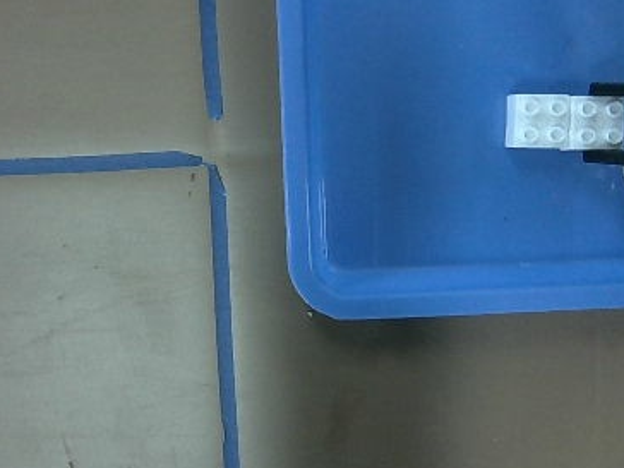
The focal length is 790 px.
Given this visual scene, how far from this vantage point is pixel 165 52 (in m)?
0.479

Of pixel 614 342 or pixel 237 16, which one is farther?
pixel 614 342

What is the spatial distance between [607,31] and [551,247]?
0.137 m

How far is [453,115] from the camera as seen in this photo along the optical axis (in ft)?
1.615

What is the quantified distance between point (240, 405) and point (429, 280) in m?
0.144

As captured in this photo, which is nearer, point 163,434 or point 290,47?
point 290,47

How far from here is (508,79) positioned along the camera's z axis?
0.491 metres

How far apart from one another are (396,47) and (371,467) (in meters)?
0.268

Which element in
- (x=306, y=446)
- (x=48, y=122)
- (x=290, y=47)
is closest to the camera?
(x=290, y=47)

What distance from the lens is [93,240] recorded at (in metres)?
0.493

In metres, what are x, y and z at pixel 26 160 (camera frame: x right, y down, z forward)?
(-0.176, -0.045, 0.484)

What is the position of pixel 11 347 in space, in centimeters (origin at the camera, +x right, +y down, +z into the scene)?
(-19.0, 7.1, 49.9)

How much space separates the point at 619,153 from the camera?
0.461m

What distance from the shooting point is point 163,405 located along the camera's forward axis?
1.669 ft

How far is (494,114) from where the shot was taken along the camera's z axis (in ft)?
1.619

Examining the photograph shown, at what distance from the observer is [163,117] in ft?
1.590

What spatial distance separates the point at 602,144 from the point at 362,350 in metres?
0.193

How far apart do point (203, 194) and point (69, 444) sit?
183mm

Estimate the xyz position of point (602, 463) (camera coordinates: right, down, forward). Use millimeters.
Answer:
(189, 149, 528)

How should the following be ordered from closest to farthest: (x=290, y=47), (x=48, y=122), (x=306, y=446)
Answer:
(x=290, y=47) → (x=48, y=122) → (x=306, y=446)

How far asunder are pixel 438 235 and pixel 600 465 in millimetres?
187

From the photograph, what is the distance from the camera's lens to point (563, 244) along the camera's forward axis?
0.507 meters

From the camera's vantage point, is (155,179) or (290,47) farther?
(155,179)
